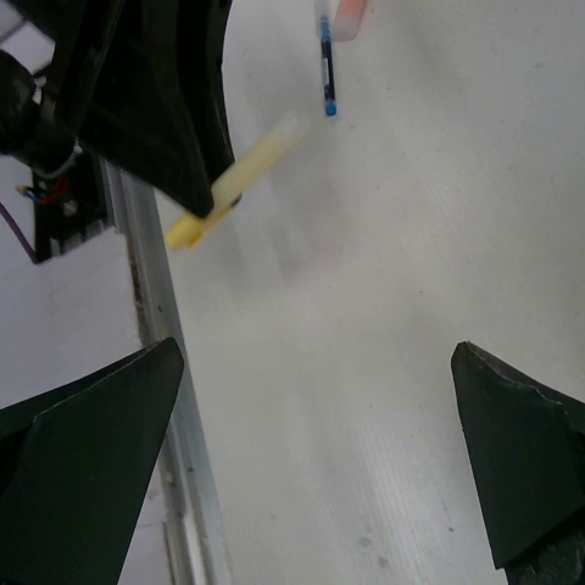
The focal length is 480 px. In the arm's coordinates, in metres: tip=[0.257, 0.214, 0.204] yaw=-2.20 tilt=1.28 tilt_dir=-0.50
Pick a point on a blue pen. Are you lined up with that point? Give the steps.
Blue pen: pixel (327, 73)
Spot straight below the gripper: (432, 420)
Offset right in the picture ≈ -0.072 m
Offset up in the picture ≈ 0.303 m
Picture right, in the arm's axes = (cos(yaw), sin(yaw)) = (cos(-2.20), sin(-2.20)) = (-0.589, -0.808)
Picture up, in the arm's axes = (-sin(yaw), cos(yaw)) = (0.808, -0.589)
Move = offset right · picture right + offset up · picture up = -0.072 · (-0.589, -0.808) + 0.303 · (0.808, -0.589) = (0.287, -0.120) m
Goal = tip + move = (0.257, 0.214) + (0.287, -0.120) = (0.544, 0.094) m
Length of the move = √(0.287² + (-0.120)²) = 0.311 m
Lined up (within 0.02 m)? 0.311 ≥ 0.02, so no
